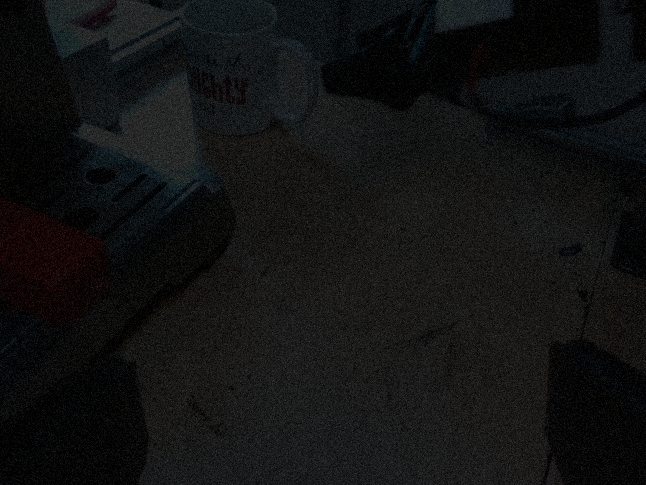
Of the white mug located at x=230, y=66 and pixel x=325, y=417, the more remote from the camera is the white mug located at x=230, y=66.
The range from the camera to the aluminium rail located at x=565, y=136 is 58.2 centimetres.
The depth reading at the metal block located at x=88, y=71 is 49.1 centimetres.
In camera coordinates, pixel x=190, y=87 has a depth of 54.3 centimetres.
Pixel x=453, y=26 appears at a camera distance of 39.8 centimetres.
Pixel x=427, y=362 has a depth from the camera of 38.9 centimetres.
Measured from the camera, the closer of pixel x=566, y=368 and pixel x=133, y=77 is pixel x=566, y=368.
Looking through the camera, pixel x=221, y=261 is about 43.6 centimetres away.
